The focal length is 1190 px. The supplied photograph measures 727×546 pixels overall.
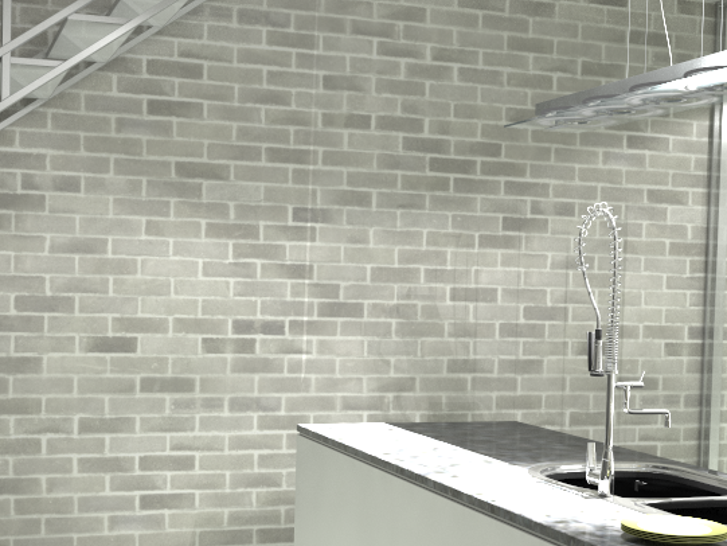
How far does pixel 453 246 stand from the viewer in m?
5.77

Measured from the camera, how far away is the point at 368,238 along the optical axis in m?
5.62

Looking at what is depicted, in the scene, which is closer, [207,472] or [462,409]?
[207,472]

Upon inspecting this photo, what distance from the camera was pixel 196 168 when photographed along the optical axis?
5.34 m

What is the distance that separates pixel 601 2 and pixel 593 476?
3.61 meters

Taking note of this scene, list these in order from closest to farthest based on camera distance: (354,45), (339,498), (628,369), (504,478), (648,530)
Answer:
(648,530), (504,478), (339,498), (354,45), (628,369)

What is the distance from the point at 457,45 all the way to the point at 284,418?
196 centimetres

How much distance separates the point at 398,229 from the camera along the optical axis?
567cm

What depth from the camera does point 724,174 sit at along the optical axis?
615 centimetres

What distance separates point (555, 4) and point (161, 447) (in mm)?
2871

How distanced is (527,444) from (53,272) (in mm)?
2288

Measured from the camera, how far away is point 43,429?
16.7 feet

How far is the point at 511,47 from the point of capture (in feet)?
19.3

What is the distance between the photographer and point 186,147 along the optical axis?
5.32 meters

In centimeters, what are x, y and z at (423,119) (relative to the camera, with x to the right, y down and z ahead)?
(29, -73, 572)

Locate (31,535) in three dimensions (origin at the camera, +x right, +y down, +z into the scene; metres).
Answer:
(-1.44, 1.14, 5.08)

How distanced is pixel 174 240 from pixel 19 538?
146cm

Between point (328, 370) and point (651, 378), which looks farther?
point (651, 378)

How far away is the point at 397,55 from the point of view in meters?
5.67

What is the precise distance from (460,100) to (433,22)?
387 millimetres

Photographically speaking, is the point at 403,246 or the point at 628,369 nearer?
the point at 403,246

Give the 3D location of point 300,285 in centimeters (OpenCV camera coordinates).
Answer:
(-29, 6, 550)

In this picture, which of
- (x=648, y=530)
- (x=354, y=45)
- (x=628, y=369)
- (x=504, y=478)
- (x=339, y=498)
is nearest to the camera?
(x=648, y=530)
